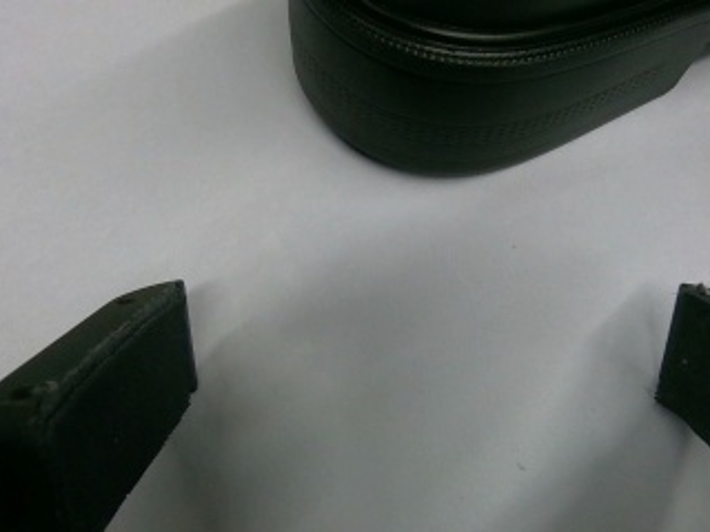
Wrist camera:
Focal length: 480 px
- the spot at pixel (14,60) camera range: 15 centimeters
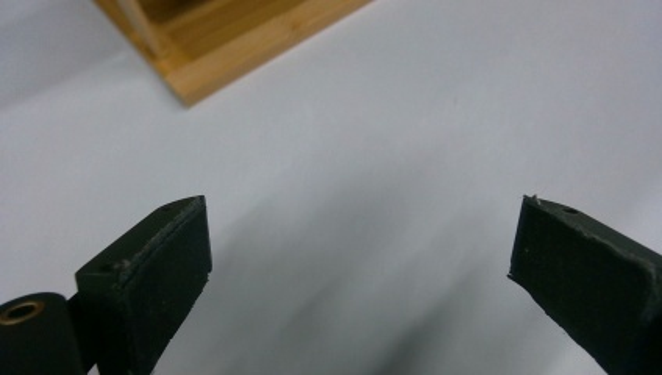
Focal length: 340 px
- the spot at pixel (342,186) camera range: 16 centimeters
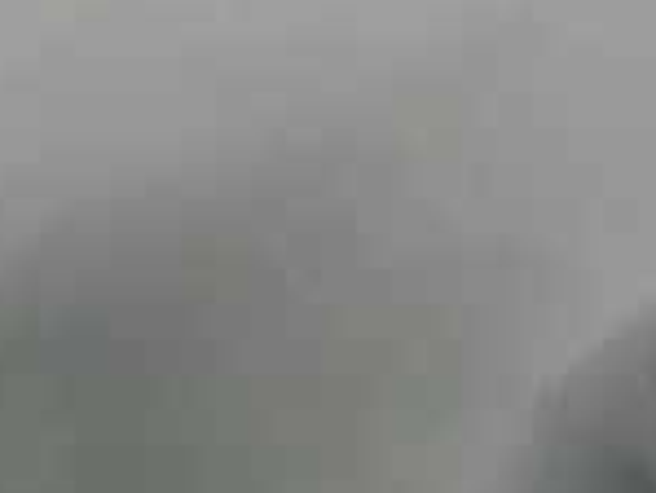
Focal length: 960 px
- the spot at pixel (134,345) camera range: 11 centimeters
